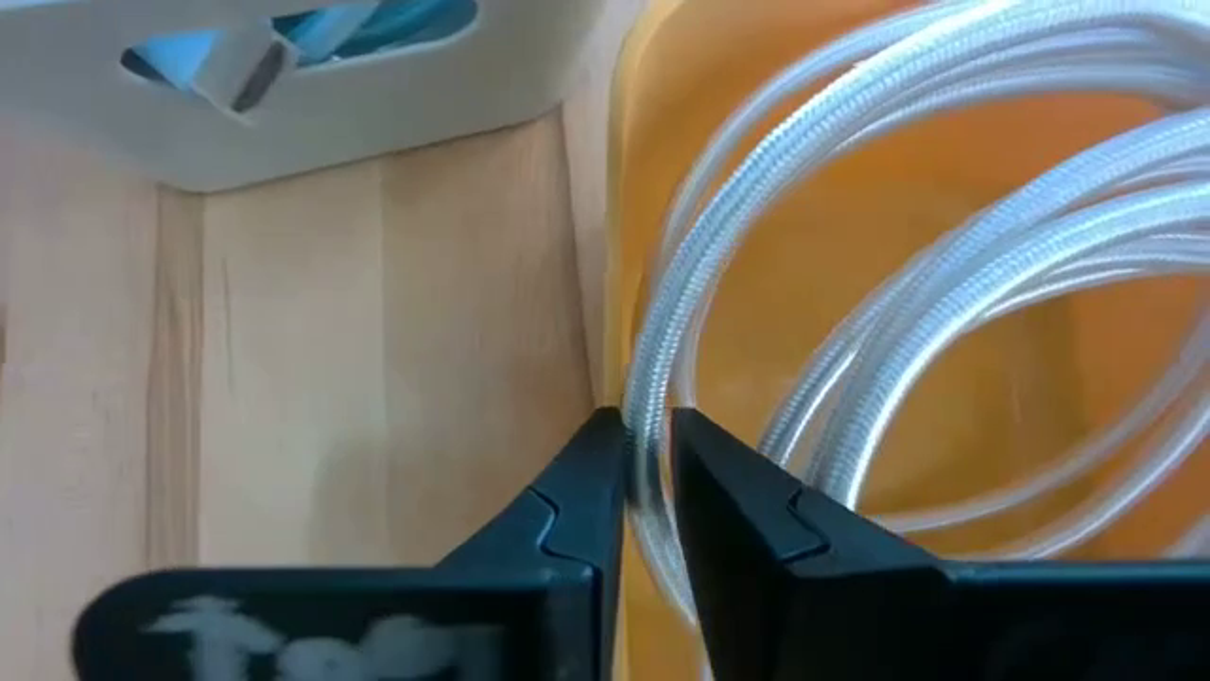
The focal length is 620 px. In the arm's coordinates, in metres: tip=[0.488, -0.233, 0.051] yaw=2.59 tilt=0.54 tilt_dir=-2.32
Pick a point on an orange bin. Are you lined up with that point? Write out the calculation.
Orange bin: pixel (1040, 379)
Going straight down, the gripper lands at: (661, 445)
Offset right in the image ≈ 0.118 m
Offset up in the image ≈ 0.018 m
Image right, in the arm's axes = (cos(yaw), sin(yaw)) = (cos(2.59), sin(2.59)) = (-0.852, 0.524)
Image up, in the arm's axes = (-sin(yaw), cos(yaw)) = (-0.524, -0.852)
Move = offset right × image right + offset up × image up = 0.118 × (-0.852, 0.524) + 0.018 × (-0.524, -0.852) = (-0.110, 0.046) m
Target = tip + move = (0.488, -0.233) + (-0.110, 0.046) = (0.378, -0.187) m
Length of the move = √((-0.110)² + 0.046²) = 0.119 m
Lined up (within 0.02 m)? 0.119 ≥ 0.02, so no
